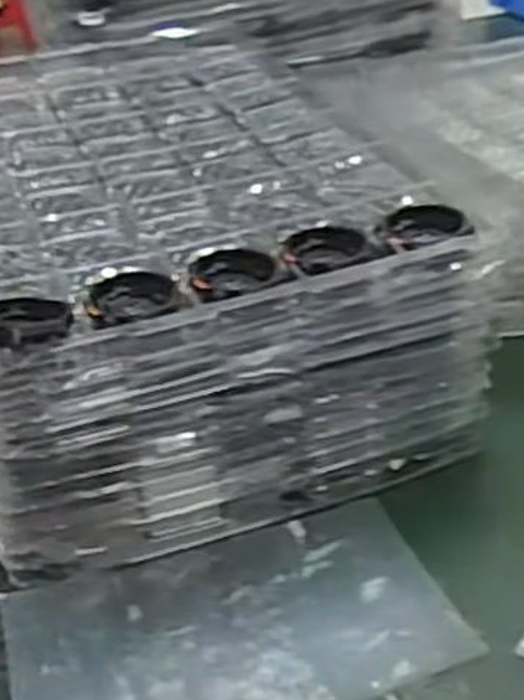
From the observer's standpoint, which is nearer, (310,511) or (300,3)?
(310,511)

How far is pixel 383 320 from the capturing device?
21.43 inches

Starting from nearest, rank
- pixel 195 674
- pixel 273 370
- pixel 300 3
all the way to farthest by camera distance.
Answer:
1. pixel 195 674
2. pixel 273 370
3. pixel 300 3

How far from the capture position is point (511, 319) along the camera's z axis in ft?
2.447

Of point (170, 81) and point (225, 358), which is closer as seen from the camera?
point (225, 358)

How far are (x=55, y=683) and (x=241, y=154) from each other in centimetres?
38.0

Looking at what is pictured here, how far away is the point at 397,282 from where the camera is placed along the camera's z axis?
54.0cm

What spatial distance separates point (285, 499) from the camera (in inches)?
22.83

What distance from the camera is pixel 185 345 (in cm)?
50.5

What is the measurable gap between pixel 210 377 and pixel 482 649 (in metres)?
0.192

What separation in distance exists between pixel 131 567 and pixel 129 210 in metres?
0.219

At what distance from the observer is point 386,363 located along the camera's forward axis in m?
0.563

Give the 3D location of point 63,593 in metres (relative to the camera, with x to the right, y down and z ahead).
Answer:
(-0.108, 0.133, 0.541)

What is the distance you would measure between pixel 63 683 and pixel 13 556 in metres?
0.084

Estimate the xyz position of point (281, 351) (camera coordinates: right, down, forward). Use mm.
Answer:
(10, 1, 532)

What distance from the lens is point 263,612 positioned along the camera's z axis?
519 mm

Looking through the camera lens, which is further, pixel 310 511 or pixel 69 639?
pixel 310 511

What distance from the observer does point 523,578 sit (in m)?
0.522

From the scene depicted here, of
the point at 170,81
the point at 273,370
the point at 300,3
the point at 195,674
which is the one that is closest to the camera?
the point at 195,674

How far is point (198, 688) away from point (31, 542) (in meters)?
0.129

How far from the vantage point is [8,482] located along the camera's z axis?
52.7 cm

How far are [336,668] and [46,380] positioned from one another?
200 mm

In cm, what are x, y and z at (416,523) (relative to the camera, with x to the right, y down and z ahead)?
(8.8, 10.0, 57.5)
